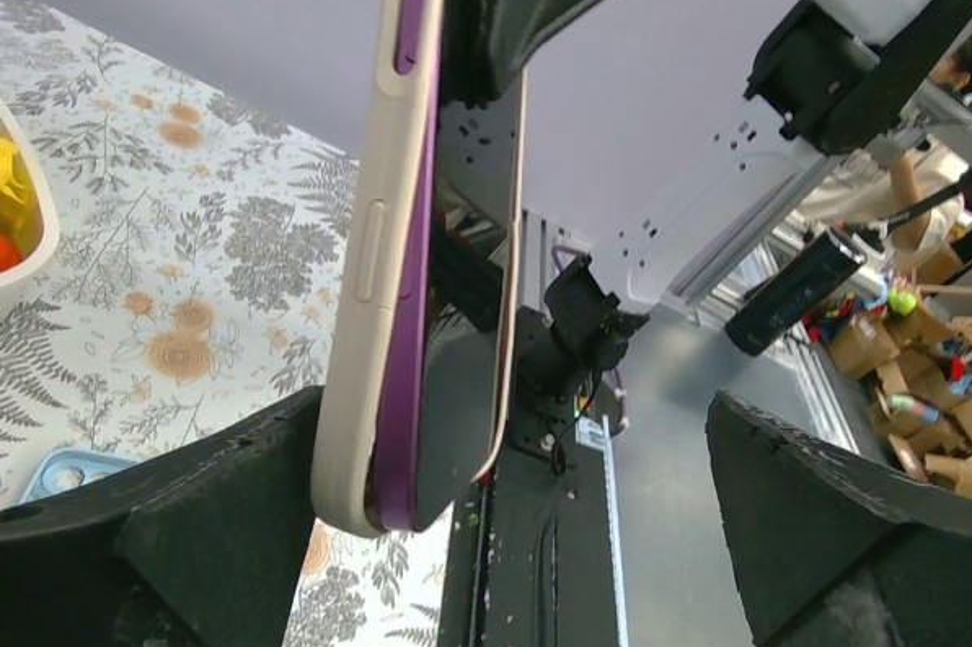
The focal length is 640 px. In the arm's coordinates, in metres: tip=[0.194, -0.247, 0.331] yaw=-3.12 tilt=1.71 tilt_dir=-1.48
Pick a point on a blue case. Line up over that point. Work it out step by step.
Blue case: pixel (67, 470)
Where the gripper would land: (485, 442)
Offset right in the image ≈ -0.143 m
Offset up in the image ≈ 0.131 m, ignoring height (the point only appears below the landing spot because of the viewpoint)
Image right, in the arm's axes = (cos(yaw), sin(yaw)) = (cos(-3.12), sin(-3.12)) = (-1.000, -0.022)
Image up, in the arm's axes = (-sin(yaw), cos(yaw)) = (0.022, -1.000)
Move = offset right × image right + offset up × image up = -0.143 × (-1.000, -0.022) + 0.131 × (0.022, -1.000) = (0.146, -0.128) m
New position = tip + move = (0.194, -0.247) + (0.146, -0.128) = (0.340, -0.375) m
Distance to move = √(0.146² + (-0.128)²) = 0.194 m
Lined up already (within 0.02 m)? 0.194 ≥ 0.02, so no
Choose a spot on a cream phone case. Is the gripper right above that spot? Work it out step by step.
Cream phone case: pixel (385, 193)
Where the gripper would land: (485, 442)
Offset right in the image ≈ -0.046 m
Offset up in the image ≈ -0.003 m
Image right, in the arm's axes = (cos(yaw), sin(yaw)) = (cos(-3.12), sin(-3.12)) = (-1.000, -0.022)
Image up, in the arm's axes = (-sin(yaw), cos(yaw)) = (0.022, -1.000)
Move = offset right × image right + offset up × image up = -0.046 × (-1.000, -0.022) + (-0.003) × (0.022, -1.000) = (0.046, 0.004) m
New position = tip + move = (0.194, -0.247) + (0.046, 0.004) = (0.240, -0.243) m
Distance to move = √(0.046² + 0.004²) = 0.046 m
Lined up (within 0.02 m)? 0.046 ≥ 0.02, so no
